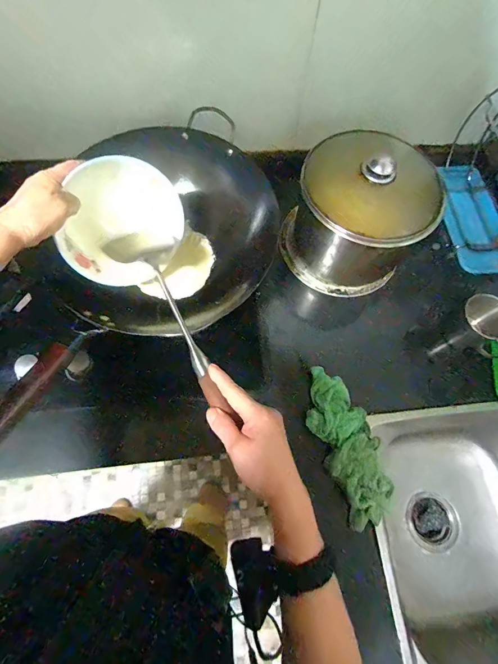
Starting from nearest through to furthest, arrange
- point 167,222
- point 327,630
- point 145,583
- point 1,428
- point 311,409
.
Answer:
point 327,630 < point 1,428 < point 145,583 < point 167,222 < point 311,409

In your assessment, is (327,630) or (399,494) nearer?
(327,630)

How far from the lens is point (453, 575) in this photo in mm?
654

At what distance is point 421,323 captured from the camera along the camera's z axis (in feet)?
2.33

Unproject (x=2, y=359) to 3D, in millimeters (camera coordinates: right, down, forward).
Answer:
(-456, 50, 625)

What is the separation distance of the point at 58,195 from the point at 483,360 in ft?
2.34

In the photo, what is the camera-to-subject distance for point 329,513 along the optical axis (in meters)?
0.52

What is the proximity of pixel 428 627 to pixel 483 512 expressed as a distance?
0.828 feet

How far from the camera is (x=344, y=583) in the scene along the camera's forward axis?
0.51m

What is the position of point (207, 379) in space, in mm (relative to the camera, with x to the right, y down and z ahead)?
(-47, 54, 387)

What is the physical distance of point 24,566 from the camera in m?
0.37

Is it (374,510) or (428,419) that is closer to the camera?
(374,510)

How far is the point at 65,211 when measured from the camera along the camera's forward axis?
1.311 ft

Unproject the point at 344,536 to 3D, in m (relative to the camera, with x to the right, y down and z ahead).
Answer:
(0.145, 0.310, 0.512)

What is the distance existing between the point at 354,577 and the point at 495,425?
0.38 metres

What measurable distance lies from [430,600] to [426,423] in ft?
1.04

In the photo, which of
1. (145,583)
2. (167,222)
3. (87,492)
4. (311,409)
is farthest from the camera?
(87,492)

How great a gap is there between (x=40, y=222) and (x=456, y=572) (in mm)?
918

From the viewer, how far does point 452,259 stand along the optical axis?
0.70 meters

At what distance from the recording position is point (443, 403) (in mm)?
650

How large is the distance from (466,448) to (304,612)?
1.809ft

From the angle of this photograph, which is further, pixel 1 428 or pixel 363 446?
pixel 363 446

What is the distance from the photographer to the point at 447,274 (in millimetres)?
699
